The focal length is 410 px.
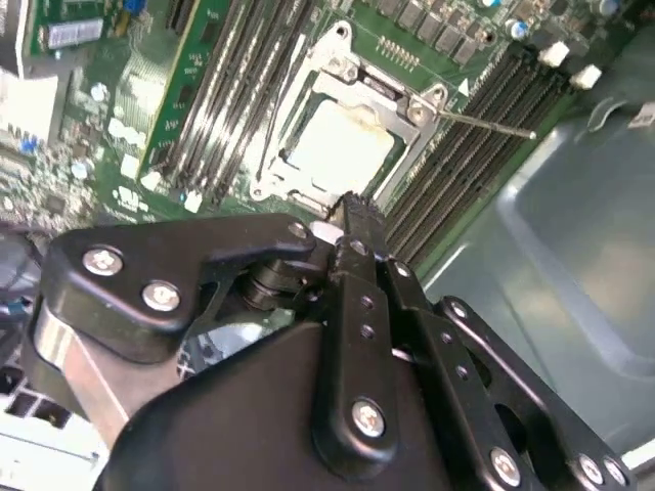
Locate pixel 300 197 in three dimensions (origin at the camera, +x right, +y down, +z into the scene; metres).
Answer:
(-0.014, -0.026, 0.228)

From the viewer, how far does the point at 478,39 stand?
0.187 metres

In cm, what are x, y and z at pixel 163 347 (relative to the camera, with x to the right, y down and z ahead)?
(-2.7, 1.7, 6.7)

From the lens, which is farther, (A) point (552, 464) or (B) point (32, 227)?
(B) point (32, 227)

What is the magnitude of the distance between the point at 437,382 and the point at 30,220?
0.263 m

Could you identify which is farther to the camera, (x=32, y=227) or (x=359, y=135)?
(x=32, y=227)

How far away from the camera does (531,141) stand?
0.213 metres

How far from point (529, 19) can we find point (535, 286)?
0.398 feet

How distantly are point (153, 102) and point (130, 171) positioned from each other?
0.141 feet

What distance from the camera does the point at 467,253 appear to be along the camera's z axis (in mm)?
237

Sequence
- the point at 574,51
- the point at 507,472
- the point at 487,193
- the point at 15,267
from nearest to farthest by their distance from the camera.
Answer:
the point at 507,472, the point at 574,51, the point at 487,193, the point at 15,267

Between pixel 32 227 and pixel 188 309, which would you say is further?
pixel 32 227

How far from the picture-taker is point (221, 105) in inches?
8.00

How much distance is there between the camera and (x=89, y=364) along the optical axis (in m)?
0.064

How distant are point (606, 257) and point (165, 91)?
7.50 inches

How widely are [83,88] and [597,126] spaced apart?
24.9 cm

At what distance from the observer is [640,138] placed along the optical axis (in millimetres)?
166

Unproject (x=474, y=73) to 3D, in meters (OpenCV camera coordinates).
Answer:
(0.072, -0.083, 0.196)

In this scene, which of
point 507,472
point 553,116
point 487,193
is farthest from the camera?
point 487,193

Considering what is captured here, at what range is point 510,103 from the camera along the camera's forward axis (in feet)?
0.662

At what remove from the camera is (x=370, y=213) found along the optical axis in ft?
0.522

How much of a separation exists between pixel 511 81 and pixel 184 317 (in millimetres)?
194

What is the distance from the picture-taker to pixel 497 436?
0.233 feet
